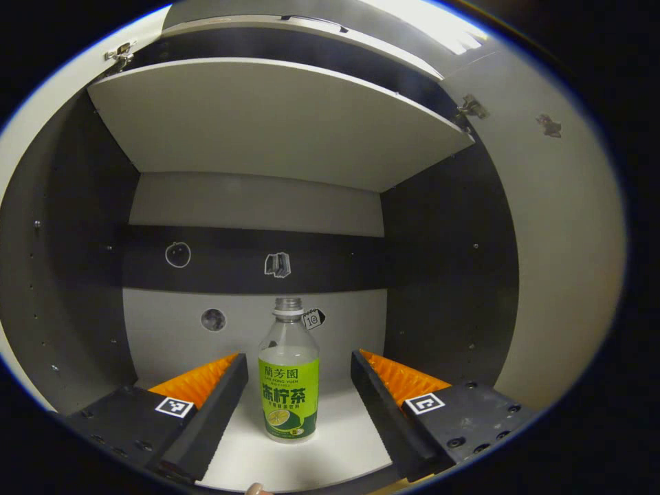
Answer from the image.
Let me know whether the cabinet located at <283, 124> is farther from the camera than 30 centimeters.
no
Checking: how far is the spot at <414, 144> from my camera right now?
27.8 centimeters
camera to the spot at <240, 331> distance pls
30.3 centimeters
